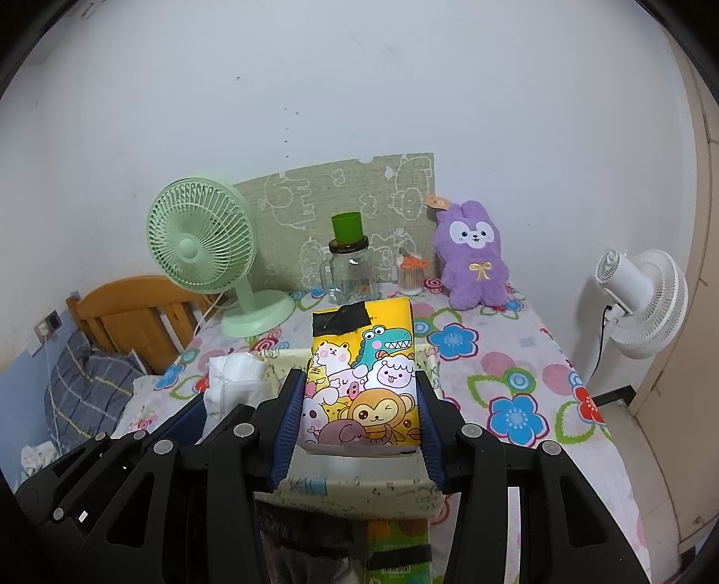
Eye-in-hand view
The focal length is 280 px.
the depth at the surface at (332,442)? Answer in mm.
Answer: Roughly 94 mm from the viewpoint.
Depth reading at the surface at (450,537)? Answer in mm.
Answer: Depth: 174 mm.
Camera distance of the surface at (442,145)? Answer in mm.
Answer: Estimated at 473 mm.
